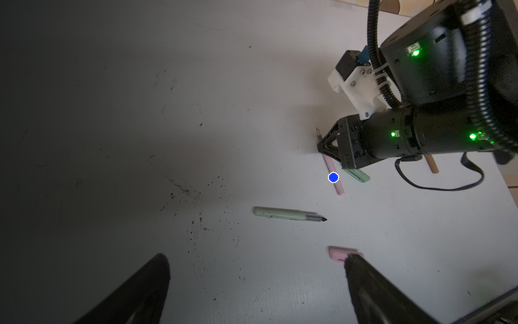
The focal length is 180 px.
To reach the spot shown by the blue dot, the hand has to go right.
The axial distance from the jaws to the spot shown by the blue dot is 21.7 centimeters.
